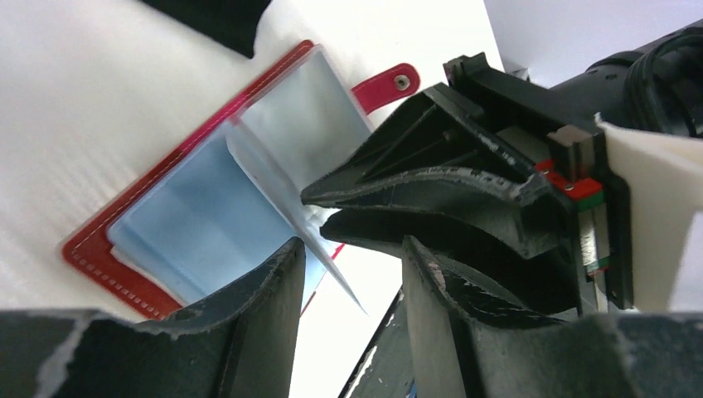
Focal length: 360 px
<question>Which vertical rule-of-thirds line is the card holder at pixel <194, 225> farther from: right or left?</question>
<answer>right</answer>
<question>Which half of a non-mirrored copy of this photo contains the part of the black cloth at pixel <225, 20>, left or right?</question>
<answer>left</answer>
